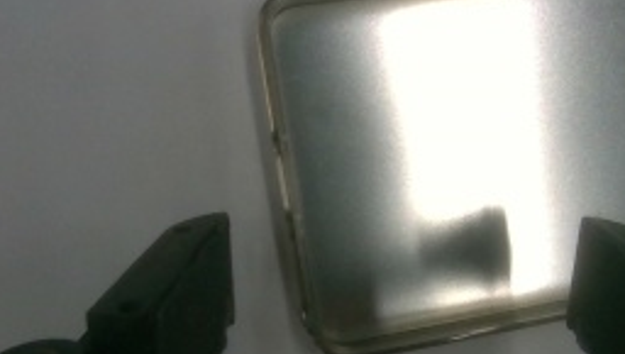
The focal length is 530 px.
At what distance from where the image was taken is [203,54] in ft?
0.394

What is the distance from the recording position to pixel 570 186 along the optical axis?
12.3cm

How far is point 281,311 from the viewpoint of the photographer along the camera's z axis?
0.397ft

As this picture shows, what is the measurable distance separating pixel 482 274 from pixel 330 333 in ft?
0.126

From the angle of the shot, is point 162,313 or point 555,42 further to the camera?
point 555,42

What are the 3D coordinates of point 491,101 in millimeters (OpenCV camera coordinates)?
(42, -18, 123)

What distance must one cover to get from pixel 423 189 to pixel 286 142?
0.109 ft

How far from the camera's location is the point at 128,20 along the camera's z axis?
119 mm

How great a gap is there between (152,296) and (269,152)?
57mm

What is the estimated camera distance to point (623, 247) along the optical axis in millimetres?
79

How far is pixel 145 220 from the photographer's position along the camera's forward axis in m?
0.120

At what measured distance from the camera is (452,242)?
122 mm

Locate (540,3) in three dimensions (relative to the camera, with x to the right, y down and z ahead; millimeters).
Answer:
(54, -41, 123)

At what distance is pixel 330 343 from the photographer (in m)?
0.121

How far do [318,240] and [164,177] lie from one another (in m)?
0.037

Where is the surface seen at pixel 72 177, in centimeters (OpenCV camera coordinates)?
(-5.2, 0.0, 11.9)

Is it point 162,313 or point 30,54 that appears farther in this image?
point 30,54

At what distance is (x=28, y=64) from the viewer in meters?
0.119

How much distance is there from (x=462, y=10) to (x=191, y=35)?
61mm

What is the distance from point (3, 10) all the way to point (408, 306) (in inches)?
4.29

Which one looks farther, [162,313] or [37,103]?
[37,103]
